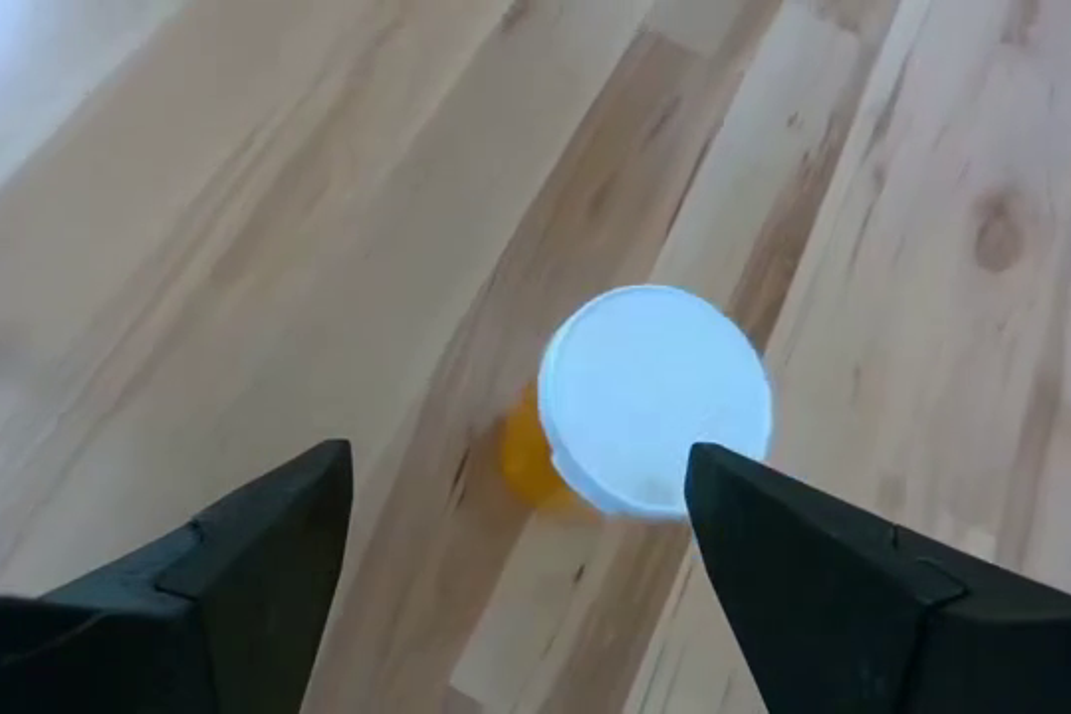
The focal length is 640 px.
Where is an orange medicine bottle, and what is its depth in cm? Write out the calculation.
Pixel: (653, 403)
Edge pixels: (633, 518), (640, 286)
Apparent size = √((640 - 633)² + (518 - 286)²) = 232 px
Actual size ≈ 4.3 cm
Depth = focal length · actual size / apparent size = 640 · 4.3 / 232 = 11.9 cm
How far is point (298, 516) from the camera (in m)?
0.079
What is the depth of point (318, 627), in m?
0.088
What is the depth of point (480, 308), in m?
0.195
